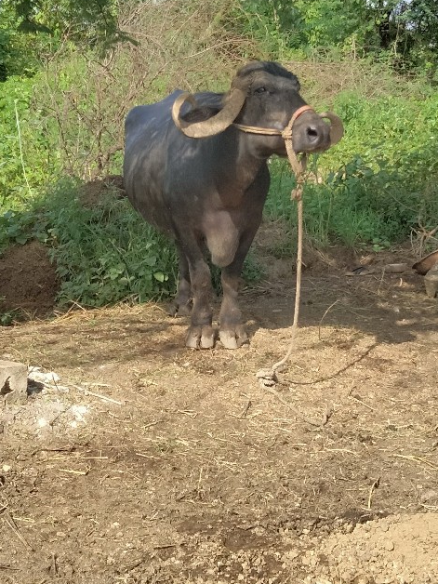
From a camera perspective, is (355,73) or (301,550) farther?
(355,73)

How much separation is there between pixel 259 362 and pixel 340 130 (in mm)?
1548

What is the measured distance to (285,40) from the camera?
1497cm

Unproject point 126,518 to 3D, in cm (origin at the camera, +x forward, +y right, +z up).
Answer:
(291, -37, -89)

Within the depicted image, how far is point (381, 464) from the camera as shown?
3.43 metres

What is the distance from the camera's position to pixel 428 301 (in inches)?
248

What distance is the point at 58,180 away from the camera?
721 centimetres

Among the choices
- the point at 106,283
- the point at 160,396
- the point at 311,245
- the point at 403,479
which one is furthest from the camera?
the point at 311,245

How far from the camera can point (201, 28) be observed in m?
12.0

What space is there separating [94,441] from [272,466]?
0.88 meters

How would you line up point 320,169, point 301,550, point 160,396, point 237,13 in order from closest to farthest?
point 301,550 → point 160,396 → point 320,169 → point 237,13

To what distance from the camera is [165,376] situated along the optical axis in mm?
4461

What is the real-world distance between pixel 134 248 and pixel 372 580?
407 cm

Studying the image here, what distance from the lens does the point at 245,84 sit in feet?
14.0

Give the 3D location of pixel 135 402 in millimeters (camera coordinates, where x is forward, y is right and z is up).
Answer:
(4036, -460, -605)

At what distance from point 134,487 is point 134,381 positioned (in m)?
1.21

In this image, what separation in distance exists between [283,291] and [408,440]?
289cm

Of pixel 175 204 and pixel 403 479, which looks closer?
pixel 403 479

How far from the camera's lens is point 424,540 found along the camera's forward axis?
265 centimetres

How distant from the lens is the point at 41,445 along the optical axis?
11.5 feet

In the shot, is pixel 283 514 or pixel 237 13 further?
pixel 237 13

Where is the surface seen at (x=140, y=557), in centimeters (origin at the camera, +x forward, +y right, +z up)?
(265, -28, -95)

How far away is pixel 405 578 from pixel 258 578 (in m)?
0.50
